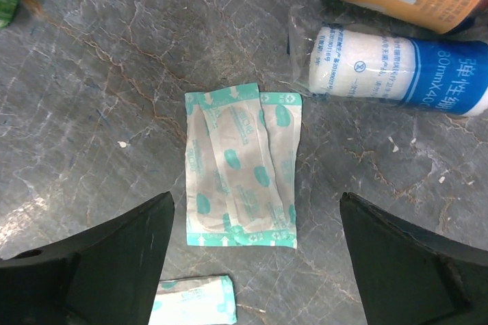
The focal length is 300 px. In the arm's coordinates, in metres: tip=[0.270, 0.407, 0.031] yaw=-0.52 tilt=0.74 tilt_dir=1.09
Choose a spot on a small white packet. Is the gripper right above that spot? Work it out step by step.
Small white packet: at (195, 302)
Going straight down, the gripper lands at: (257, 191)
Error right in the image ≈ -0.039 m
Error up in the image ≈ -0.072 m
Image right, in the arm's axes = (cos(yaw), sin(yaw)) = (cos(-0.52), sin(-0.52)) = (0.868, -0.497)
Image up, in the arm's axes = (-sin(yaw), cos(yaw)) = (0.497, 0.868)
Move = error right · image right + error up · image up = -0.039 · (0.868, -0.497) + (-0.072) · (0.497, 0.868) = (-0.070, -0.043) m
Goal = tip + move = (0.270, 0.407) + (-0.070, -0.043) = (0.200, 0.364) m
Distance to move = √((-0.070)² + (-0.043)²) = 0.082 m
Lined up (within 0.02 m)? 0.082 ≥ 0.02, so no
